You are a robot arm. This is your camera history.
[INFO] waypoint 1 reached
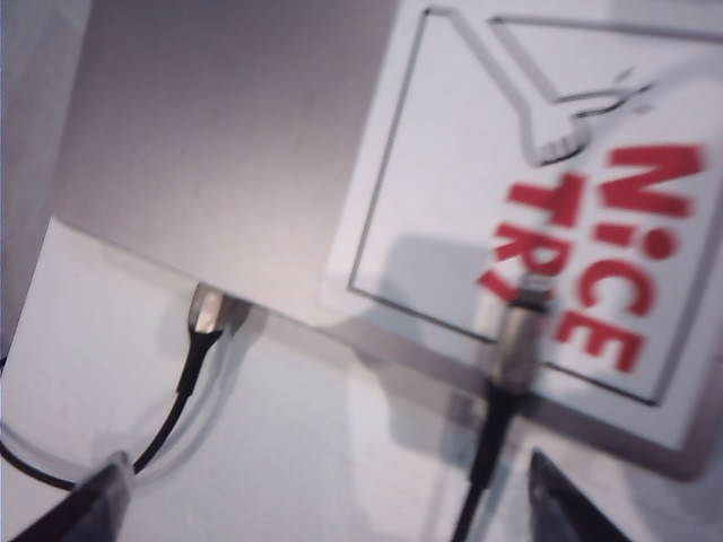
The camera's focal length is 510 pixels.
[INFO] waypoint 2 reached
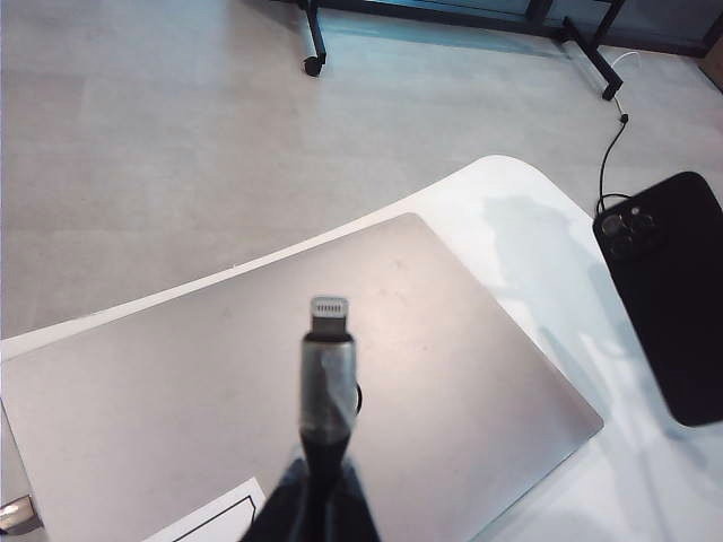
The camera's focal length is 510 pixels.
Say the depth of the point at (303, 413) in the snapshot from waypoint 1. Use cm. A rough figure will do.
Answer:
about 17 centimeters
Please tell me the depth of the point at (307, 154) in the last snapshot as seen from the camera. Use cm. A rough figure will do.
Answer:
about 155 centimeters
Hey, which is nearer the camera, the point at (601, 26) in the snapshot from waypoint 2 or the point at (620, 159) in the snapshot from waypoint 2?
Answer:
the point at (620, 159) in the snapshot from waypoint 2
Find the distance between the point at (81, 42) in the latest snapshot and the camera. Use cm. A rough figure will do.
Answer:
about 166 centimeters
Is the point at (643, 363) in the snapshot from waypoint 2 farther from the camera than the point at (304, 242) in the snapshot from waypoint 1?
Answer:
yes
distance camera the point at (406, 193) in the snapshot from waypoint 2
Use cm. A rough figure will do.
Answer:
about 155 centimeters
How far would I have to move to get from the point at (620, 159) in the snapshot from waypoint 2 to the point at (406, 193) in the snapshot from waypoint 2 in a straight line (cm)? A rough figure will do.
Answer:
about 93 centimeters
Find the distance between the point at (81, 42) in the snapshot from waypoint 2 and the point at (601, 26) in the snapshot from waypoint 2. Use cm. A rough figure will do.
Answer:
about 208 centimeters
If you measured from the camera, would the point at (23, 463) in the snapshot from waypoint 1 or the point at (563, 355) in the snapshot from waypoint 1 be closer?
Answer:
the point at (563, 355) in the snapshot from waypoint 1
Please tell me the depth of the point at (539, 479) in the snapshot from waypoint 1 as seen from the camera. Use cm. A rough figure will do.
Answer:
about 9 centimeters
